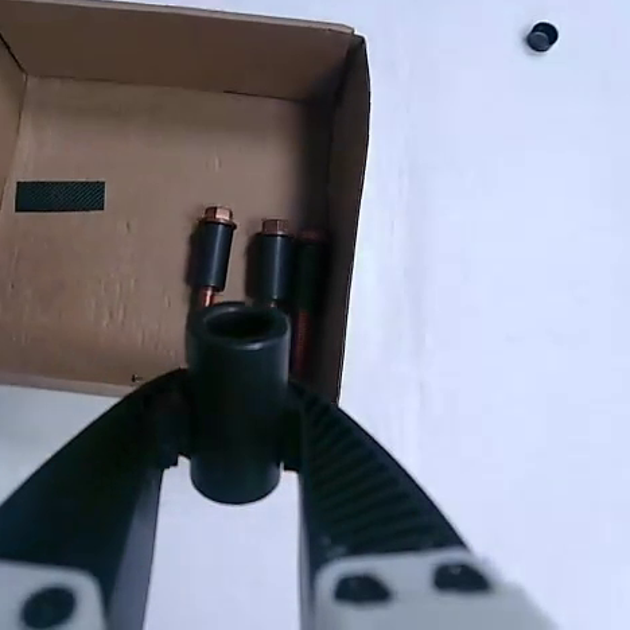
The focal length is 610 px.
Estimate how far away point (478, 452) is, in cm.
30.9
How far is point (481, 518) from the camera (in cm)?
30.4
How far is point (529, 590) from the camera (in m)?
0.299
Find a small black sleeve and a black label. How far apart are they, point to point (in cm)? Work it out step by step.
Small black sleeve: pixel (541, 39), depth ≈ 34.0 cm
Black label: pixel (59, 198), depth ≈ 32.8 cm
Gap in the image plane ≈ 28.0 cm
Depth gap = 34.0 - 32.8 = 1.2 cm
Total distance = √(gap in the image plane² + depth gap²) = √(28.0² + 1.2²) = 28.0 cm
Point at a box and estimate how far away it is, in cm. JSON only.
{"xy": [166, 11], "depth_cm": 27.8}
